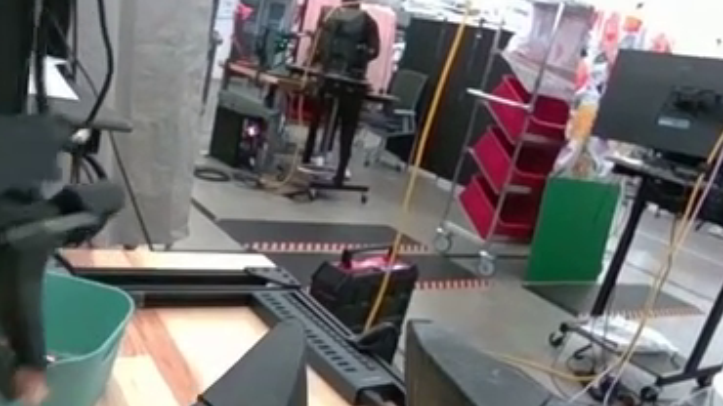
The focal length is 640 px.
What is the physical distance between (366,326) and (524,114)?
204.2cm

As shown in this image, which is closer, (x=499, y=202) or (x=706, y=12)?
(x=499, y=202)

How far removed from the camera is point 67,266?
0.692m

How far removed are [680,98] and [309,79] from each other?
2.683 m

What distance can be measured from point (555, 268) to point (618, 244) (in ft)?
2.578

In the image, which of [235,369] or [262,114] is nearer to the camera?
[235,369]

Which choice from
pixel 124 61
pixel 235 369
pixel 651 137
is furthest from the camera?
pixel 651 137

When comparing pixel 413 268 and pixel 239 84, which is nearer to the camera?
pixel 413 268

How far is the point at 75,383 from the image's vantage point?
1.480 ft

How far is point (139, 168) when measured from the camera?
236.8 centimetres

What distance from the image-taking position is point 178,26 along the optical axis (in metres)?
2.270

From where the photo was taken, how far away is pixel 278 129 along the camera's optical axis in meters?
5.087

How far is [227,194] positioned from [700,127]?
2813mm

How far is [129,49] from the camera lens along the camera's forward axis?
2179 millimetres

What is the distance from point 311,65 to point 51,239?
15.155 ft

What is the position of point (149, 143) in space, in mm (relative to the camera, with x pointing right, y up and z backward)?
(-809, 227, -2359)

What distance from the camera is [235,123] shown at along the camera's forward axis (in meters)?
5.048

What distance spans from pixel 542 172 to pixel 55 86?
331.8 cm

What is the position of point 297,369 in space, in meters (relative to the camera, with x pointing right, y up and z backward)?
(-0.009, -0.022, -0.083)

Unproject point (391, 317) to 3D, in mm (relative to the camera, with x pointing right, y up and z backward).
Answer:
(116, -463, -2571)

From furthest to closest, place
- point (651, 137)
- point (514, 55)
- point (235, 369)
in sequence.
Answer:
point (514, 55) > point (651, 137) > point (235, 369)

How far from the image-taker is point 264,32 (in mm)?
5244

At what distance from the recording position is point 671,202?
114.09 inches
